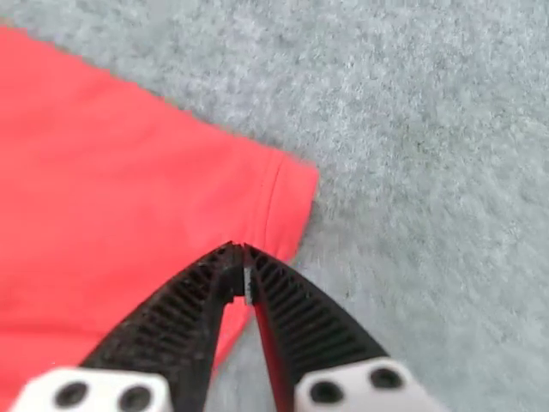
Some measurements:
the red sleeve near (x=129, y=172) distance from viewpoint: 8 inches.
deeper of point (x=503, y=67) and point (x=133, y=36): Point (x=503, y=67).
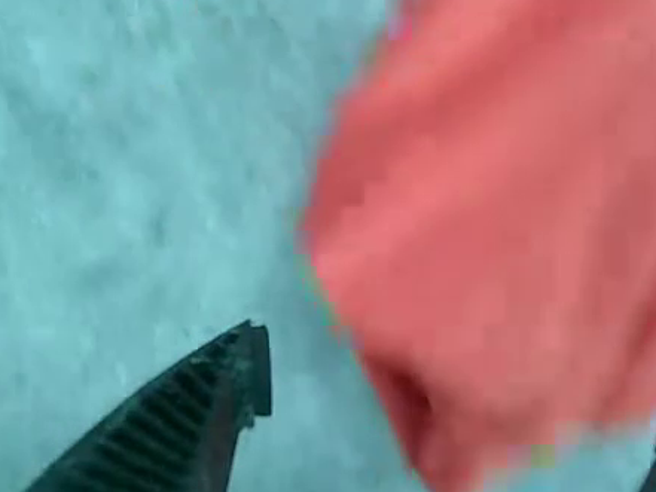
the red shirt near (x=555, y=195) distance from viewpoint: 8 inches.
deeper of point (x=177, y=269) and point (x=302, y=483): Point (x=302, y=483).
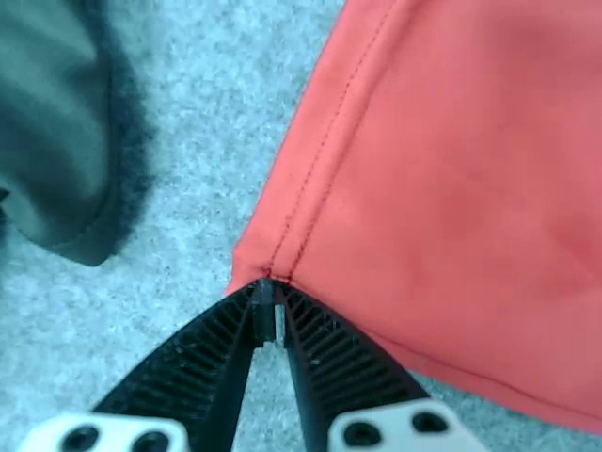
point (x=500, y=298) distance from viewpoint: 5 inches.
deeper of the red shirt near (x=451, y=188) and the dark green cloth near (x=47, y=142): The red shirt.
